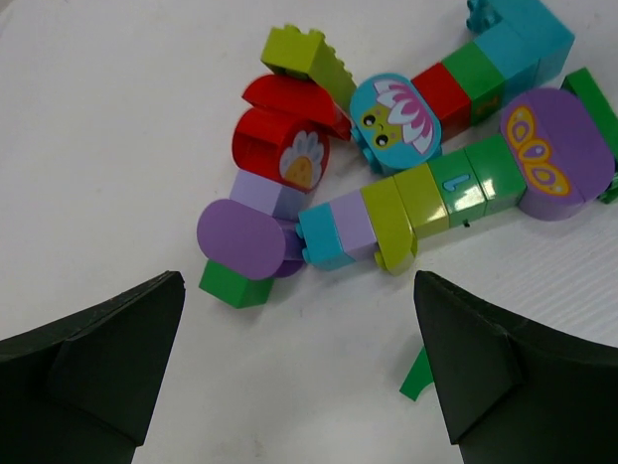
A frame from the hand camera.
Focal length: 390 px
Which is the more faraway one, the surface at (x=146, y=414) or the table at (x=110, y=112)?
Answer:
The table at (x=110, y=112).
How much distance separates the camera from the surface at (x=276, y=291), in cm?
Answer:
Roughly 25.0 centimetres.
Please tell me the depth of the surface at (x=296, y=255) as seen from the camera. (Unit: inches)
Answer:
Roughly 8.9 inches.
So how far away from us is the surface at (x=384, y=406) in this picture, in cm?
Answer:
Roughly 21.3 centimetres.
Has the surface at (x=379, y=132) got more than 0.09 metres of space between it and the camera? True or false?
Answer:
True.
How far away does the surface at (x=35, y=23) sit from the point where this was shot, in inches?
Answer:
Roughly 16.3 inches.
